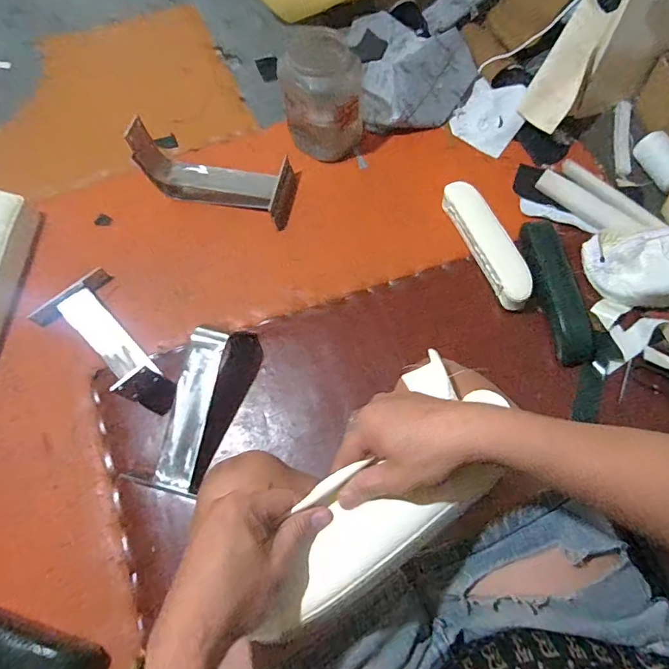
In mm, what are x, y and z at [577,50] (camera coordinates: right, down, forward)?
(521, -608, 883)

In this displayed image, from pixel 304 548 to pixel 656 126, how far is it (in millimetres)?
1120

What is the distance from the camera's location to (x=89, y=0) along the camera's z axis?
4.202 feet

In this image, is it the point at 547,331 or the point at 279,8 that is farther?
the point at 279,8

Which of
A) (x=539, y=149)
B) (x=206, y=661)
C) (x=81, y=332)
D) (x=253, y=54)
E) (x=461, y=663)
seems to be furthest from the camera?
(x=253, y=54)

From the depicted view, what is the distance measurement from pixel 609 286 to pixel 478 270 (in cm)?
25.7

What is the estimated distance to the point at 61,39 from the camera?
4.039 ft

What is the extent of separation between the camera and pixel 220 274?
929 millimetres

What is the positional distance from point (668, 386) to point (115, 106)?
1339 mm

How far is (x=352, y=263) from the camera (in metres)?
0.93

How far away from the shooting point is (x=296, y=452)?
77.6cm

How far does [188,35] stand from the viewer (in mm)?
1223

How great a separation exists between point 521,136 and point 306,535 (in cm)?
98.8

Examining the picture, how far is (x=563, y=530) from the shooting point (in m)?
0.41

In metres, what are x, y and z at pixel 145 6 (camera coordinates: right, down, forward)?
(-0.511, -0.911, 1.274)

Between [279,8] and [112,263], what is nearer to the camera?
[112,263]

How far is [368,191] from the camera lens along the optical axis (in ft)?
3.21

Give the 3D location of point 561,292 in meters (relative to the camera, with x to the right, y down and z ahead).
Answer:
(0.424, -0.080, 0.790)

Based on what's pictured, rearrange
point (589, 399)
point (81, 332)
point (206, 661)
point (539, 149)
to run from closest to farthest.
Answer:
1. point (206, 661)
2. point (589, 399)
3. point (81, 332)
4. point (539, 149)

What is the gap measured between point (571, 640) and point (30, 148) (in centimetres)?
130.1

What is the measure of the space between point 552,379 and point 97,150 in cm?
108.8

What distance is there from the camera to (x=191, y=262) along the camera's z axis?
3.104 ft

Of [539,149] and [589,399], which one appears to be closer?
[589,399]
